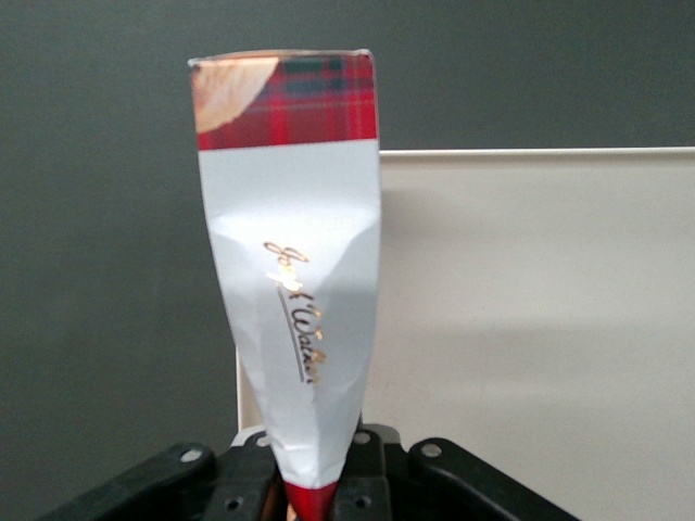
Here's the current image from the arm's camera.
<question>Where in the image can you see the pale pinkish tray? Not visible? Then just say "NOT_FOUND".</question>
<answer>(543, 315)</answer>
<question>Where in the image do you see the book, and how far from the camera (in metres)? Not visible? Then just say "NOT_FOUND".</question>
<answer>NOT_FOUND</answer>
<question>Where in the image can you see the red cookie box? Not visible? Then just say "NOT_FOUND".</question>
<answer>(297, 271)</answer>
